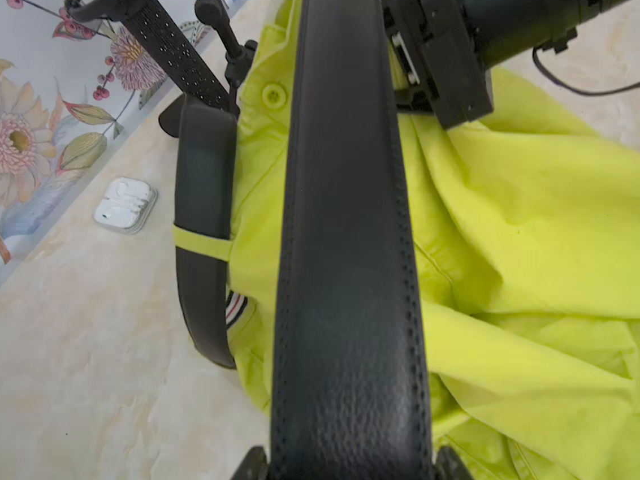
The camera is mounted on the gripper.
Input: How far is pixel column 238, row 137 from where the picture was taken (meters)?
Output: 0.248 meters.
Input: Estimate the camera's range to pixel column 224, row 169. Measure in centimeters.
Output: 24.1 centimeters.
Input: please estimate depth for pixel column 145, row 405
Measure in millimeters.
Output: 374 millimeters.
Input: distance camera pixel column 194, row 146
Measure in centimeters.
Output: 24.0 centimeters.
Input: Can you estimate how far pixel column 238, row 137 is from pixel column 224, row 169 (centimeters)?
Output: 2.2 centimeters.
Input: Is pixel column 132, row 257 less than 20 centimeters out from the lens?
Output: No.
